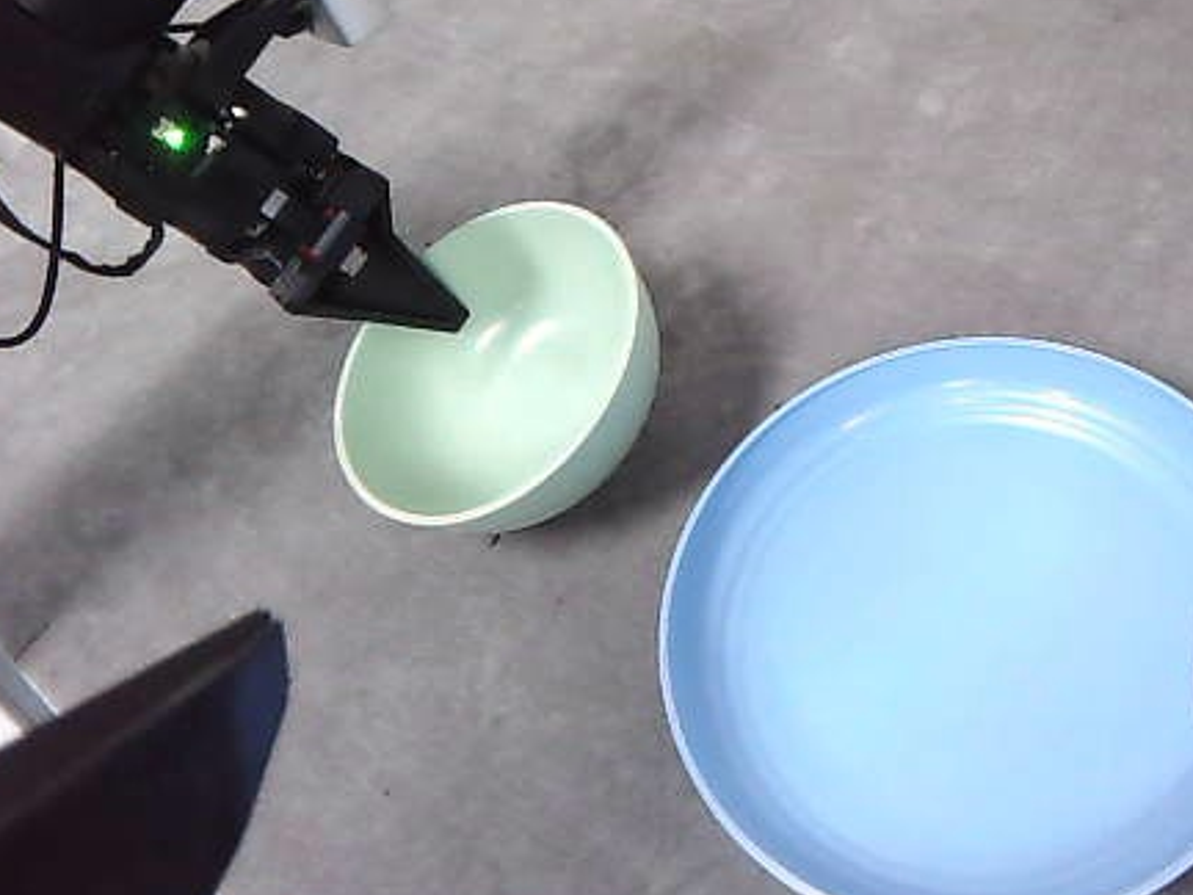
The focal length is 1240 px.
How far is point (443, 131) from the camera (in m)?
0.656
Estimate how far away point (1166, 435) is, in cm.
41.1
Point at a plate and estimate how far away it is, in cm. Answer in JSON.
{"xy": [984, 633], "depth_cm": 40.2}
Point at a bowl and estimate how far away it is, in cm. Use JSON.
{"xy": [531, 368], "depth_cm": 51.8}
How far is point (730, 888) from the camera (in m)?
0.383
